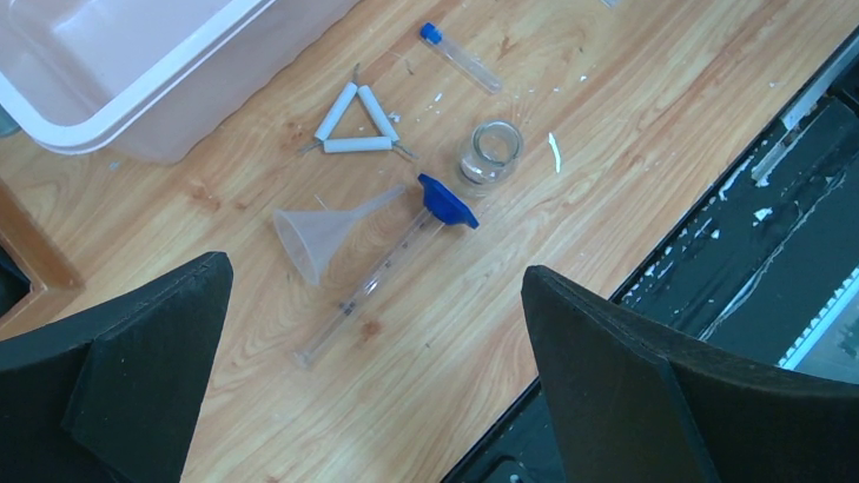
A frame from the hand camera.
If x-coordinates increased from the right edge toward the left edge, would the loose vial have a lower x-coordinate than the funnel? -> Yes
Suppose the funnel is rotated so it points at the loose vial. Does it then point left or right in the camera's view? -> Right
